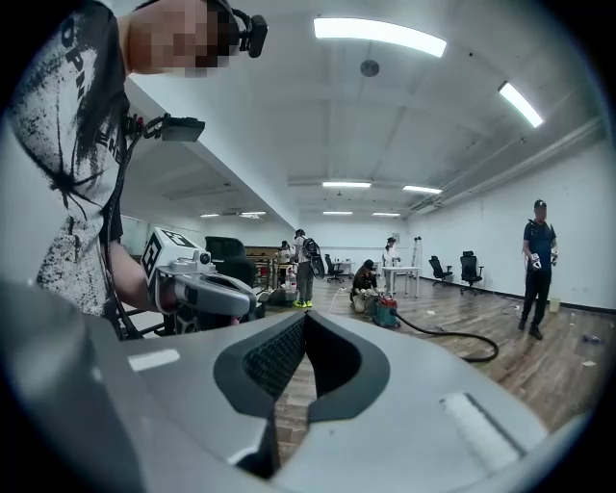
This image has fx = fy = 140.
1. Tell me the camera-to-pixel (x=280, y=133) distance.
2.86 m
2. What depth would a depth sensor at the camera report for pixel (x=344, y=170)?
4.20 m
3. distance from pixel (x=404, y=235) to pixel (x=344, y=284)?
3.74 m
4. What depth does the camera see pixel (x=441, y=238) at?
4.31 m
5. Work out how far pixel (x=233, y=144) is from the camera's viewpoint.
1.74 m
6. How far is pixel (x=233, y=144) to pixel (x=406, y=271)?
4.34 m
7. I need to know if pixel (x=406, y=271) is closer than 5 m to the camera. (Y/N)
Y
